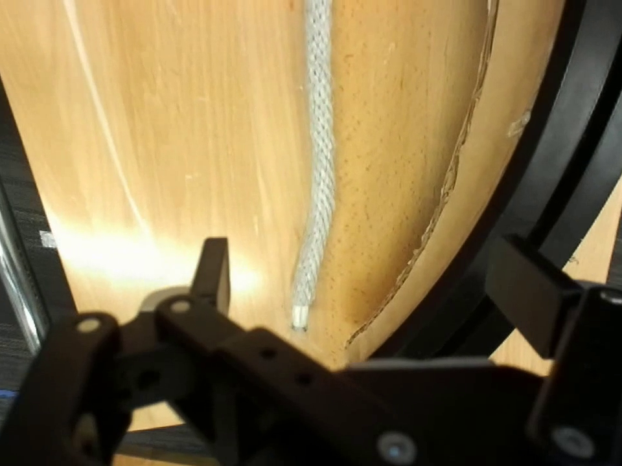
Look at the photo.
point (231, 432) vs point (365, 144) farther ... point (365, 144)
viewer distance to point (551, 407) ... 75 millimeters
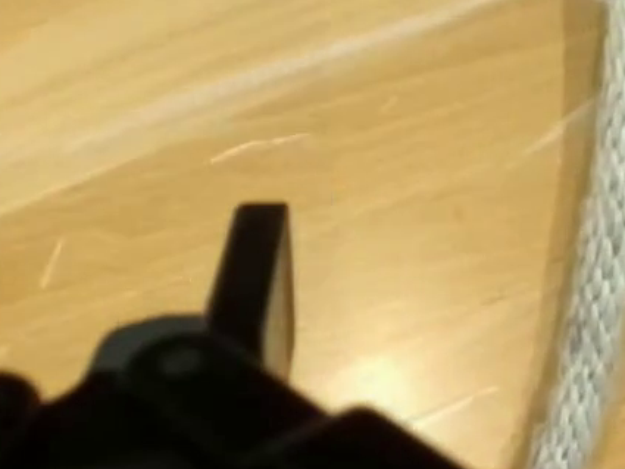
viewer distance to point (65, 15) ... 283 millimeters
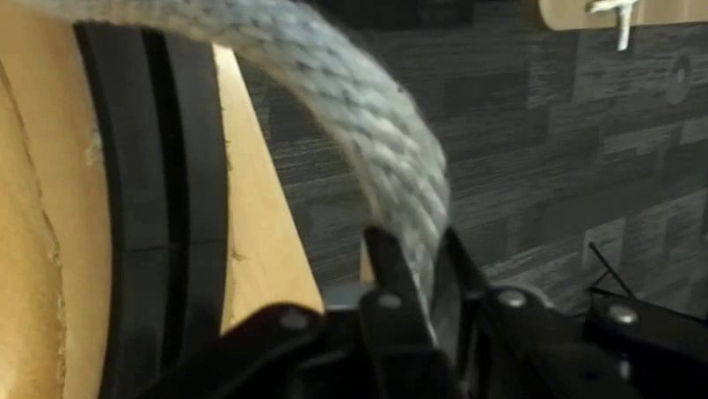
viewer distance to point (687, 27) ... 2586 millimeters
